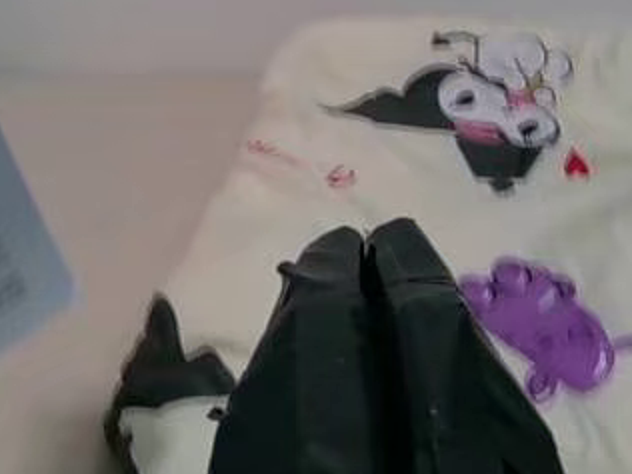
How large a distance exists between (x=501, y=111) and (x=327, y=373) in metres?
0.691

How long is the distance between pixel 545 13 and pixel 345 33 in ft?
0.700

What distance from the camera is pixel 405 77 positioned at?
30.72 inches

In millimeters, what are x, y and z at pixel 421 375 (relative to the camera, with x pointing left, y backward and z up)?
(-9, -72, -12)

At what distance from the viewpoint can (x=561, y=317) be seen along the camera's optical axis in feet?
1.676

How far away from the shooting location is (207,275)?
0.570m

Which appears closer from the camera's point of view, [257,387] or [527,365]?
[257,387]

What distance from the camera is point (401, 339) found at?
7.6cm

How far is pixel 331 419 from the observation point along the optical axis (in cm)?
6.9

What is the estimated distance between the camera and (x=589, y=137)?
69.0 cm

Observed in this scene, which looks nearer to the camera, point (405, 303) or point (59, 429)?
point (405, 303)

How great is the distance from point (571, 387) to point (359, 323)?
0.419m

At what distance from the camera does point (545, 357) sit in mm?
486

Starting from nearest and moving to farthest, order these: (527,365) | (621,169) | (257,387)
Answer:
(257,387), (527,365), (621,169)

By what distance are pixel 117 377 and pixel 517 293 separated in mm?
271

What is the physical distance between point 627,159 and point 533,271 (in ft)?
0.579

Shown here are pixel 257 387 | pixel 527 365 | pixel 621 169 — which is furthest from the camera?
pixel 621 169

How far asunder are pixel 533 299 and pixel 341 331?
46.7 cm

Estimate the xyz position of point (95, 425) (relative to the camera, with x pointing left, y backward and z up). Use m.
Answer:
(0.141, -0.521, -0.118)

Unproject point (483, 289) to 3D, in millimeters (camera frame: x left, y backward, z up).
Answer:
(-107, -534, -33)

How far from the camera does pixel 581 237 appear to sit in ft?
1.892

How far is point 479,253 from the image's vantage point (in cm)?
56.6
